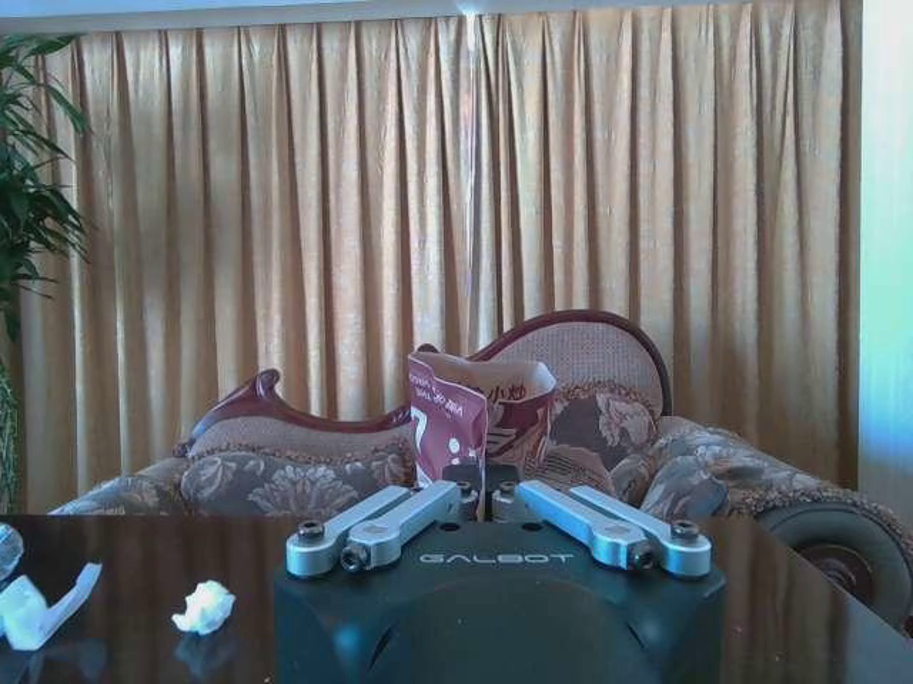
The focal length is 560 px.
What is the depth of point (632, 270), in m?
2.434
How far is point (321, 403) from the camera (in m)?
2.466
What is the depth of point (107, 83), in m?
2.446
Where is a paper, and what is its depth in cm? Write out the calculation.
Position in the image: (210, 602)
Edge pixels: (187, 596), (221, 624)
Span in the image = sqrt((221 - 187)^2 + (624 - 596)^2) = 44 px
True span: about 3.9 cm
Depth = focal length * true span / span in the image = 560 * 3.9 / 44 = 49.6 cm
